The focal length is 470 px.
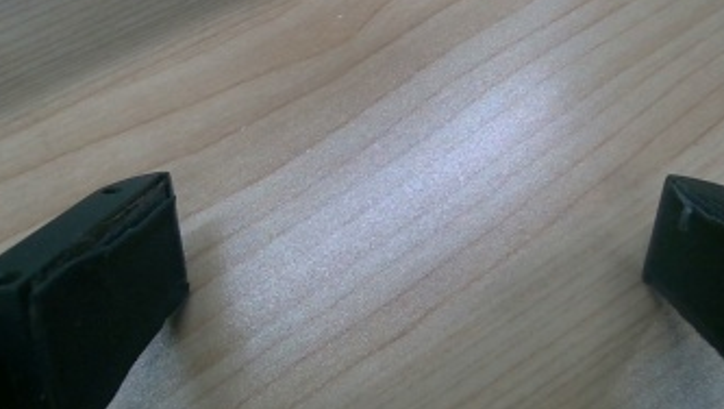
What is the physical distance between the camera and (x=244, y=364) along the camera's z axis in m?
0.093

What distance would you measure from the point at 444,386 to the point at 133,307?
5.7cm

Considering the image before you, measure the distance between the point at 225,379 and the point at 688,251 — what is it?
0.282ft

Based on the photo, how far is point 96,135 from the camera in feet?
0.369

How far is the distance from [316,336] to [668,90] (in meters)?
0.105

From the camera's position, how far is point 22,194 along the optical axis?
0.107 meters

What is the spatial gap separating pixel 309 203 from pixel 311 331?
1.09 inches

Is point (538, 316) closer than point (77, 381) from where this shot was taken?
No

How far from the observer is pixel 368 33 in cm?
12.2

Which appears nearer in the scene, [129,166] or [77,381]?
[77,381]

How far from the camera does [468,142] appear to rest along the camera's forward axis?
0.361ft

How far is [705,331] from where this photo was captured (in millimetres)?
74

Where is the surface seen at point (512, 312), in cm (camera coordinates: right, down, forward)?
(3.1, 2.2, 9.6)

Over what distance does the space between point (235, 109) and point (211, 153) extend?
0.013m

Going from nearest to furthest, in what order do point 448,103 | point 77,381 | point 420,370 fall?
point 77,381 → point 420,370 → point 448,103

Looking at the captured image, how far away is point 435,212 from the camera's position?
104 mm

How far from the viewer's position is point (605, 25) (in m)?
0.123

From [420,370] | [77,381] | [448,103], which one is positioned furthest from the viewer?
[448,103]

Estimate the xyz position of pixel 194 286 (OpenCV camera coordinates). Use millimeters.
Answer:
(-34, 17, 99)

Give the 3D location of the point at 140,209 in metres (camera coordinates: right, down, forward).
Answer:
(-0.035, 0.001, 0.076)

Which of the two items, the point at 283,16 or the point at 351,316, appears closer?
the point at 351,316

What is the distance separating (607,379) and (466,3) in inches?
3.86

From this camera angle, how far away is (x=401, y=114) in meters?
0.113
